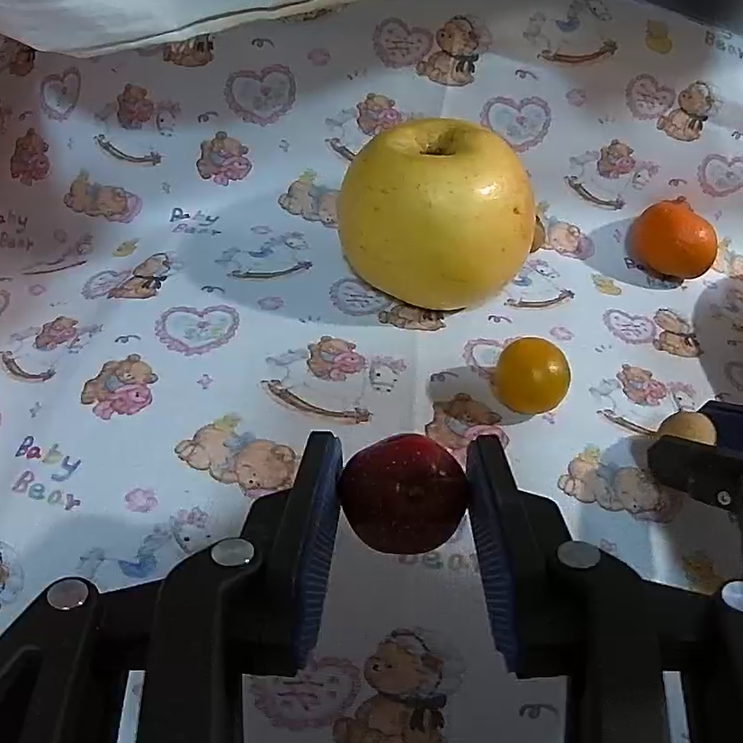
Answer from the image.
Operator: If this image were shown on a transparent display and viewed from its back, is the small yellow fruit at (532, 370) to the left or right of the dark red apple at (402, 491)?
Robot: left
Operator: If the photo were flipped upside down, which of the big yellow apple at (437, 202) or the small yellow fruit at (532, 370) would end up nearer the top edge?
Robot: the small yellow fruit
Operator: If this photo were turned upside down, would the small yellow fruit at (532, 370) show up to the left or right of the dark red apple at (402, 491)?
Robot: left
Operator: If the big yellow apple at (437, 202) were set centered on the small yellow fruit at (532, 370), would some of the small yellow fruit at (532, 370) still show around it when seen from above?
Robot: no
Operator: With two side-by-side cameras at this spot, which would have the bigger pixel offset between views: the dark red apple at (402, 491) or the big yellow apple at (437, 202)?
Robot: the dark red apple
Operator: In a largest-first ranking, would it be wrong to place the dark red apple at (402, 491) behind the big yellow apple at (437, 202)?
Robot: no
